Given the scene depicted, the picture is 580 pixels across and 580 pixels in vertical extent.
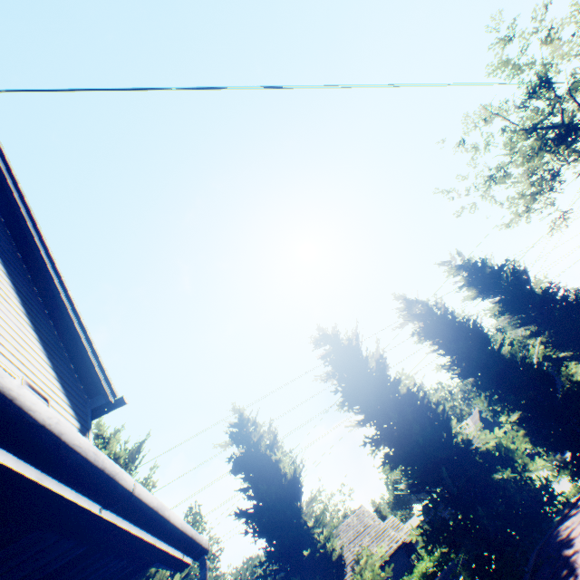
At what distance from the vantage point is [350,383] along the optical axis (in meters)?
12.4

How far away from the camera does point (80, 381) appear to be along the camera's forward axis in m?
6.20

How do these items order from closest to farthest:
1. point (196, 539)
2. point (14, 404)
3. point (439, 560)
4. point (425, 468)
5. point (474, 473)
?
point (14, 404) → point (196, 539) → point (474, 473) → point (425, 468) → point (439, 560)

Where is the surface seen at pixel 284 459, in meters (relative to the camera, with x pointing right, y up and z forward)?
(-0.21, -6.18, 10.55)

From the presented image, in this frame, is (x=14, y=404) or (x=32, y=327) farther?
(x=32, y=327)

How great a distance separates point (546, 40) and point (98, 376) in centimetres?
3458

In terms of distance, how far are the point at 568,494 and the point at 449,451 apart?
3.41 m

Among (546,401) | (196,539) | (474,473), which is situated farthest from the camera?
(546,401)

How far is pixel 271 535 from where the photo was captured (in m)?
9.12

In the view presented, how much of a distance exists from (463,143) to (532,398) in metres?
23.2

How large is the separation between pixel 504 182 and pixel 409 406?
30.9 m

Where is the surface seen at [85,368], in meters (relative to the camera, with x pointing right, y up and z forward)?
(-4.41, -1.69, 6.25)

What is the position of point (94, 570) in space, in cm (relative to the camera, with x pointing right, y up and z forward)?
(-220, -316, 327)

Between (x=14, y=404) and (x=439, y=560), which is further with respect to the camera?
(x=439, y=560)

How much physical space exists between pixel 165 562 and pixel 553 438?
544 inches

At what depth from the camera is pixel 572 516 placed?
6906mm

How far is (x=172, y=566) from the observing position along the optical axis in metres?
3.75

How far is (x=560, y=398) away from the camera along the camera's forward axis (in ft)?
38.7

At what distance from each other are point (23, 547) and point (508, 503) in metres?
11.1

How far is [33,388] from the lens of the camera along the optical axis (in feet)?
14.5

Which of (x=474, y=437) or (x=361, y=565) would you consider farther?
(x=474, y=437)

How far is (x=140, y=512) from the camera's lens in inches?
103

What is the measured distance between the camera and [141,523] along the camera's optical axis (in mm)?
2732
